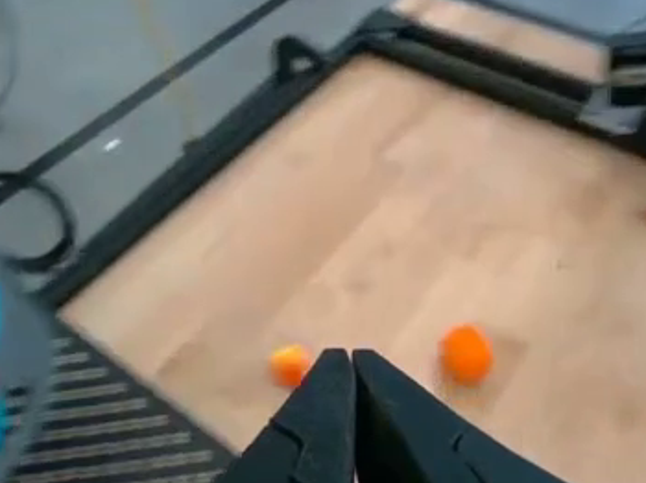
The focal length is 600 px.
Q: Where would the orange ball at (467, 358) land, bottom or top, once the image is given a quarter-turn clockwise? Format: JSON
A: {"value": "bottom"}
Q: Would swinging the camera left bring the orange ball closer to the middle of the image? Format: JSON
A: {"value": "no"}
